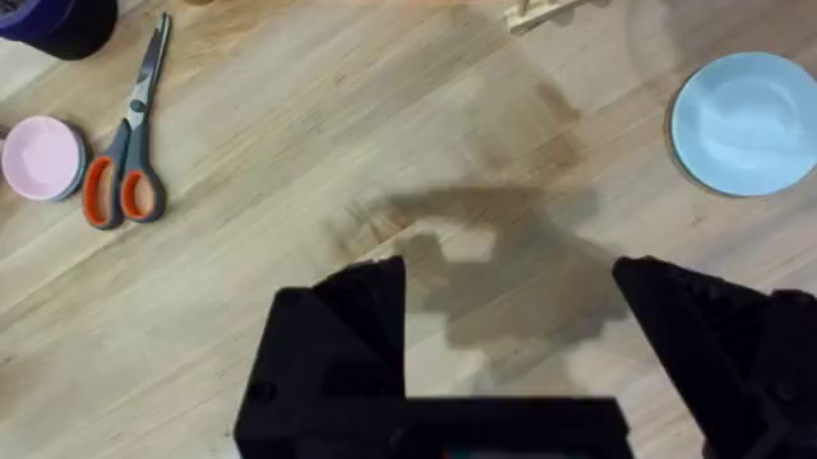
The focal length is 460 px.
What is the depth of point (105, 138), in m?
0.447
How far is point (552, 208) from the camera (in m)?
0.393
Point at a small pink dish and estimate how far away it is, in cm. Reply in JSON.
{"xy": [41, 156], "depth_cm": 44.2}
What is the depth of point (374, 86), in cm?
41.5
